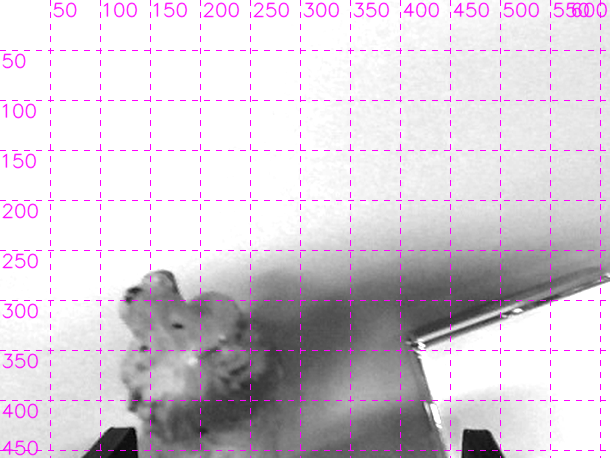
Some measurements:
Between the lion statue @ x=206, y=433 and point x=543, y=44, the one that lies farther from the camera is point x=543, y=44.
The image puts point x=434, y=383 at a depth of 0.17 m.
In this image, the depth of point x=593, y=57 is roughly 0.19 m.
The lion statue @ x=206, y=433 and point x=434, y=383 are 0.08 m apart.
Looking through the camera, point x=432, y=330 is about 0.18 m away.
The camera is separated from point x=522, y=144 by 0.18 m.
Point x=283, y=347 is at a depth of 0.18 m.
